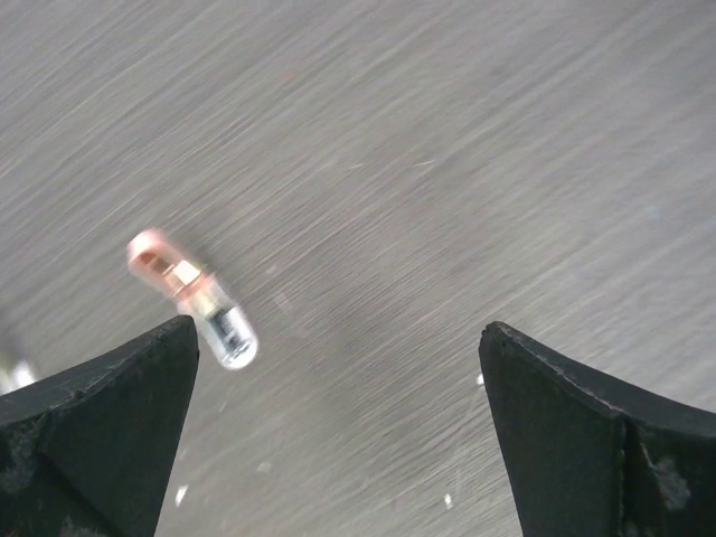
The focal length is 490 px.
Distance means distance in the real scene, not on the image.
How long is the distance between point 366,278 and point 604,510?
261mm

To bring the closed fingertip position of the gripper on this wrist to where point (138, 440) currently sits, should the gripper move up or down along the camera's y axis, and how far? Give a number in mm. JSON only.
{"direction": "down", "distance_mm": 19}

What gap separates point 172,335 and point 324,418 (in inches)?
8.48

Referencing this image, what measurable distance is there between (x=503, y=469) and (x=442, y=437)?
0.042 m

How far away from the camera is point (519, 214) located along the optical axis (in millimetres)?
327

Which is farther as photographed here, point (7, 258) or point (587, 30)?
point (7, 258)

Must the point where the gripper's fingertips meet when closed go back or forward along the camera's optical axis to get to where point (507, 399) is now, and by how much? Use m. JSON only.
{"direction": "back", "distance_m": 0.022}

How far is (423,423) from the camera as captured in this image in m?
0.315

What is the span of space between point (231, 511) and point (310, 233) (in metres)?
0.200

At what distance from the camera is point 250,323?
343 millimetres

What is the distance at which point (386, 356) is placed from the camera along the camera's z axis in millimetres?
325

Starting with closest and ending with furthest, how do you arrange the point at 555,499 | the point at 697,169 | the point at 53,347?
the point at 555,499, the point at 697,169, the point at 53,347

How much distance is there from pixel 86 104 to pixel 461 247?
0.324 meters

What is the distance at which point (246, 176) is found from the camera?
1.184 feet

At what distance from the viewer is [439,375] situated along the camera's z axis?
1.045 feet

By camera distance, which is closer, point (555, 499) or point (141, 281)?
point (555, 499)

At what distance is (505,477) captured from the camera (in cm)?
30.3

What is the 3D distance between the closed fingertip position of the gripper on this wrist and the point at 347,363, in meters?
0.185

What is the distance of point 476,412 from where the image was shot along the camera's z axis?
0.311m

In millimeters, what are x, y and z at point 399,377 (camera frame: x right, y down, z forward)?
(28, 73, 322)

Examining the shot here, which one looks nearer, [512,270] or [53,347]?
[512,270]

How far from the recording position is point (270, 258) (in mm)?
348

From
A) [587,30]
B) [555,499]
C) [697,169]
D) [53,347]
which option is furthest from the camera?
[53,347]

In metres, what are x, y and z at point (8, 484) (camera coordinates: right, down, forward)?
(-0.049, 0.030, 0.065)

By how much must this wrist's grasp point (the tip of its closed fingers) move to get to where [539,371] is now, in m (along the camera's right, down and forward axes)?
(0.046, 0.003, -0.043)

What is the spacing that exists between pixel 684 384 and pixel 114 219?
411mm

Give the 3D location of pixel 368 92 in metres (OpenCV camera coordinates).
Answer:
(0.008, -0.129, 0.356)
